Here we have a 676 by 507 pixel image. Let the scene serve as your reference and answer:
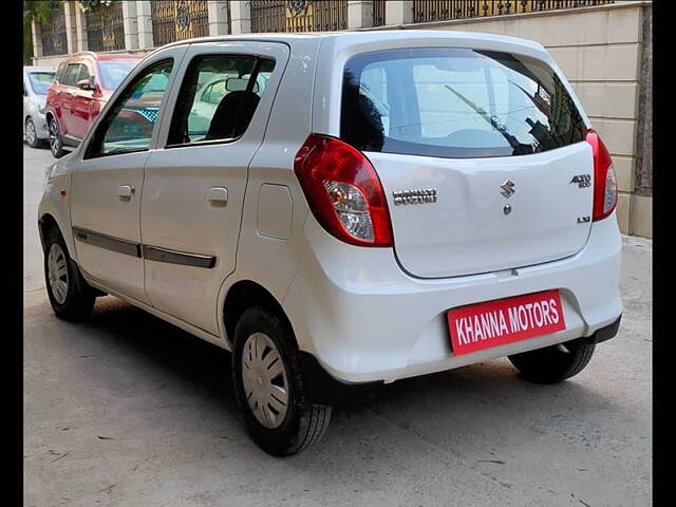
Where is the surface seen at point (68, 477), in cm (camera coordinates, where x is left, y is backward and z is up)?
(109, -334, -91)

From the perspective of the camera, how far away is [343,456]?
11.4 feet

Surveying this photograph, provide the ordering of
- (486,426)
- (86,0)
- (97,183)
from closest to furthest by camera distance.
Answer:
(486,426) < (97,183) < (86,0)

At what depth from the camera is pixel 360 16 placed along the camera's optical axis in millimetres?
13680

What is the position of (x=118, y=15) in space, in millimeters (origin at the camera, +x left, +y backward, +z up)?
(6336, -23781, 6885)

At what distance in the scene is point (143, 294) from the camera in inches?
172

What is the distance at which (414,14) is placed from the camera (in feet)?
40.8

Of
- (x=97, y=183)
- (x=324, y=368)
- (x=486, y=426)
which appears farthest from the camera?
(x=97, y=183)

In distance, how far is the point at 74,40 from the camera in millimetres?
26469

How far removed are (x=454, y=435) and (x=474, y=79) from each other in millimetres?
1551

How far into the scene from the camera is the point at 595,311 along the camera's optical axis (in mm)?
3637

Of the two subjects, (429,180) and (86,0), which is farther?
(86,0)

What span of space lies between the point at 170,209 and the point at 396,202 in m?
1.34

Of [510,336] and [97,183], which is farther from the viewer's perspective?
[97,183]

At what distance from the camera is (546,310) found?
3473 mm

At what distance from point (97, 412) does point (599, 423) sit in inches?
93.4

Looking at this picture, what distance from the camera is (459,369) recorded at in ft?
14.7

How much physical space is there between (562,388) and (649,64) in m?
5.06

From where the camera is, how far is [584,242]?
360 centimetres

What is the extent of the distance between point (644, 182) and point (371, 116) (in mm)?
5794

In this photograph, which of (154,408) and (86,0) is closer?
(154,408)

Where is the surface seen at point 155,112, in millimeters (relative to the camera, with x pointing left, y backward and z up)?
(956, -4316, 740)

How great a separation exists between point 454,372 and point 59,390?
209cm
